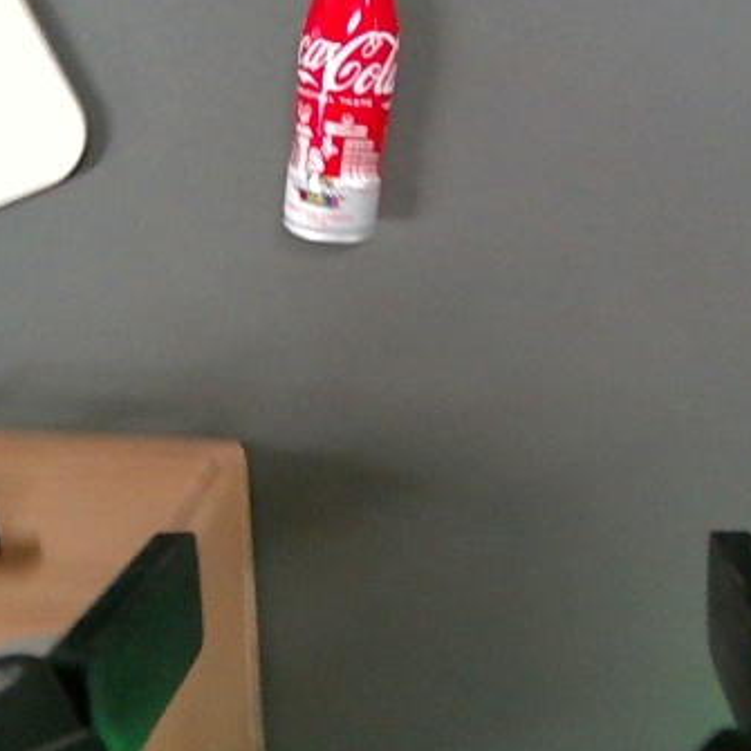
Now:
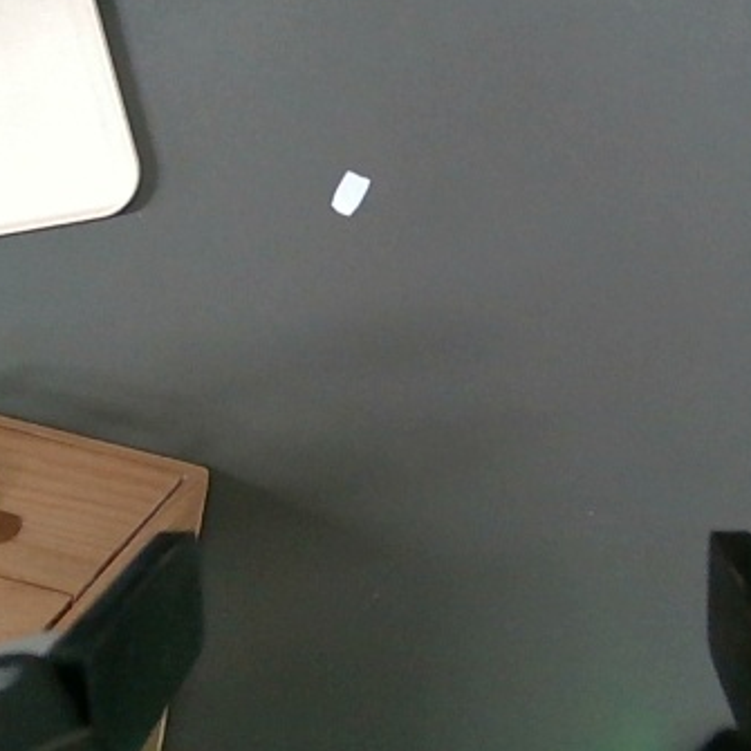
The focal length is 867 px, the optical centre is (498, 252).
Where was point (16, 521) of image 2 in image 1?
[35, 548]
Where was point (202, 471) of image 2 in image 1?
[237, 450]
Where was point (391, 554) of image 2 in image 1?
[465, 497]
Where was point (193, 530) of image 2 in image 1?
[241, 514]
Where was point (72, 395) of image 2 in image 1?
[71, 393]
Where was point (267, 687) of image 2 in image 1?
[359, 662]
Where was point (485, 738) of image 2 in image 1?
[605, 669]
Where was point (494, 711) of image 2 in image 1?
[609, 640]
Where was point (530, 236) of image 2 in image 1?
[555, 106]
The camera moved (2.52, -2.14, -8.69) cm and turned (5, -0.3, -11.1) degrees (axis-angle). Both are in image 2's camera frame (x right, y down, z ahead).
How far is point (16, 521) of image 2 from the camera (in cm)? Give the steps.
Same point in image 1: (35, 548)
Lens distortion: small
With the camera's turn undone = (35, 548) rotated by (-5, 0.3, 11.1) degrees = (-30, 535)
Disparity in x = -30 - 16 = -46 px
Pixels from centre = -30 - 498 = -528 px
Depth = (focal length * move right - pixels from centre * move ahead) / disparity = (867 * 2.52 - (-528) * (-8.69)) / (-46) = (2184.84 - 4588.32) / (-46) = -2403.48 / (-46) = 52.2 cm
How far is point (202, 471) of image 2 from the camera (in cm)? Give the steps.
Same point in image 1: (237, 450)
Lens distortion: small
With the camera's turn undone = (237, 450) rotated by (-5, 0.3, 11.1) degrees = (195, 475)
Disparity in x = 195 - 202 = -7 px, too small to triangulate
Depth: about 62.9 cm
